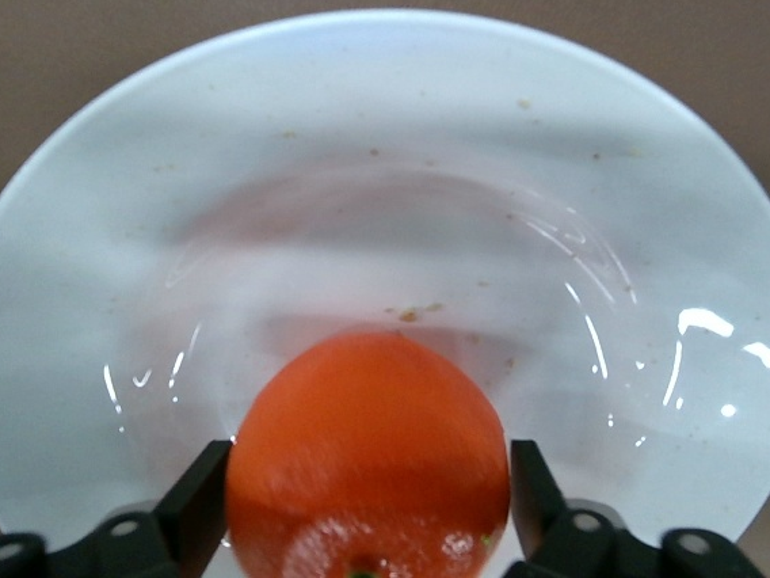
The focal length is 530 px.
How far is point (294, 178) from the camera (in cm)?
13.5
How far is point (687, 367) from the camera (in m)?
0.154
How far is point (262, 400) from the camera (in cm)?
13.2
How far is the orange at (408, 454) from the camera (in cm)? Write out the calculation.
True span: about 6.7 cm
Edges: (231, 454), (506, 454)
Apparent span = 506 - 231 = 275 px
Depth = focal length * true span / apparent span = 530 * 6.7 / 275 = 12.9 cm
